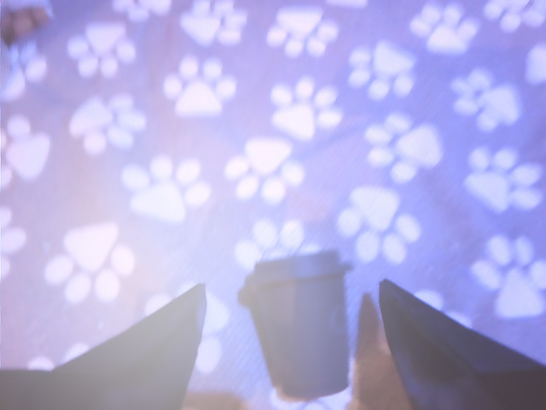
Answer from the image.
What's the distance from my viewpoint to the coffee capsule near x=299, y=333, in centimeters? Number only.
11.5
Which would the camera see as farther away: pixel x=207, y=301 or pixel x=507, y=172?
pixel x=507, y=172
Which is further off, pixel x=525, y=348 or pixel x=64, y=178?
pixel x=64, y=178
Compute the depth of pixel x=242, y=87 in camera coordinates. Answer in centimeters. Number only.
17.8
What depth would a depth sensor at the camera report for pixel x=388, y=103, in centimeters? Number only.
17.6
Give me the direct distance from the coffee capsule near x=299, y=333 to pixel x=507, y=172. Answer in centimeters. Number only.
11.4
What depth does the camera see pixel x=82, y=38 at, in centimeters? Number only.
18.8
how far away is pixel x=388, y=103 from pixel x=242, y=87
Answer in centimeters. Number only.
6.7
